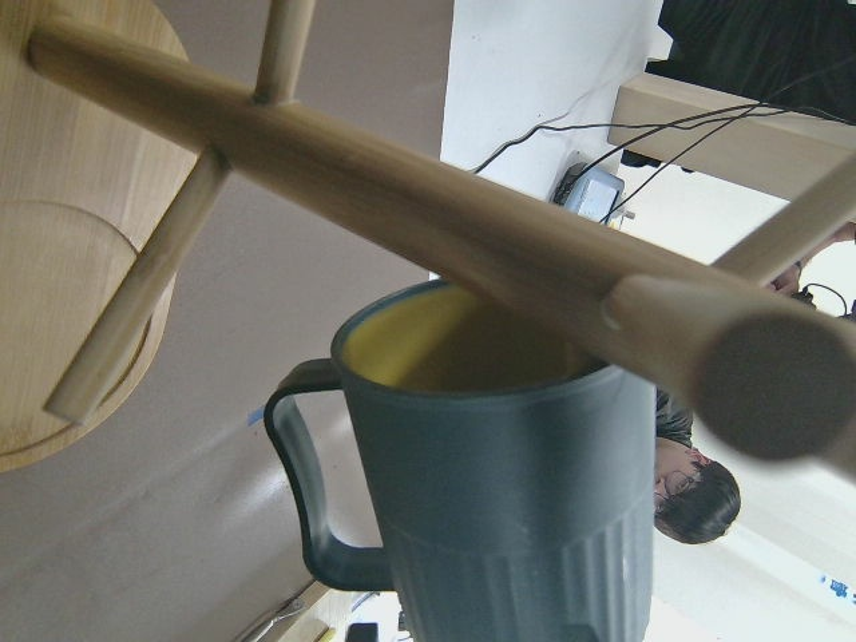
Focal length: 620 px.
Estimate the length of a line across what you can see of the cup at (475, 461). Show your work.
Actual size ≈ 10.2 cm
Edge pixels: (282, 461), (653, 461)
Apparent size = 653 − 282 = 371 px
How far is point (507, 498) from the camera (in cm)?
13.1
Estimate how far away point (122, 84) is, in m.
0.188
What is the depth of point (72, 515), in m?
0.336
